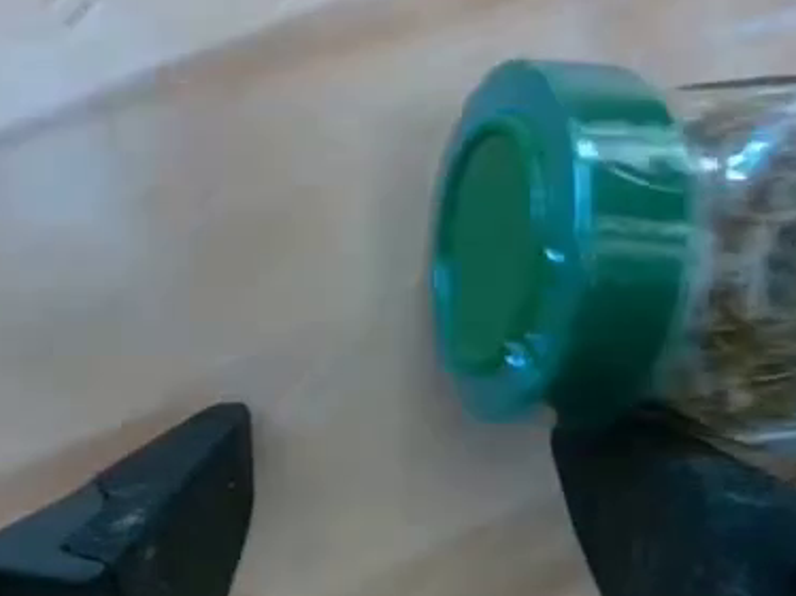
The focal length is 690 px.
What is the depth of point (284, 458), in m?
0.106
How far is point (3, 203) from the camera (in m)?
0.095
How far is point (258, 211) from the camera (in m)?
0.099
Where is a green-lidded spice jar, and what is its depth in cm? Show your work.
Pixel: (720, 243)
Endpoints: (715, 429), (735, 82)
Size in pixels = sqrt((735 - 715)**2 + (429 - 82)**2) = 348 px
True size ~ 3.9 cm
Depth = focal length * true size / size in pixels = 690 * 3.9 / 348 = 7.7 cm
